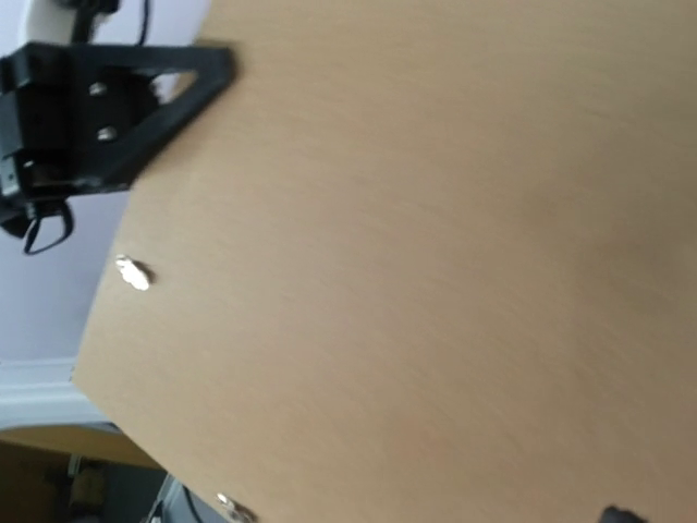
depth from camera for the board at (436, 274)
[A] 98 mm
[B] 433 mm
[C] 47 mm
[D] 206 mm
[D] 206 mm
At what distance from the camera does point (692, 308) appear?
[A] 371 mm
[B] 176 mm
[B] 176 mm
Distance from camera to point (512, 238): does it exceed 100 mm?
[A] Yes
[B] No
[A] Yes
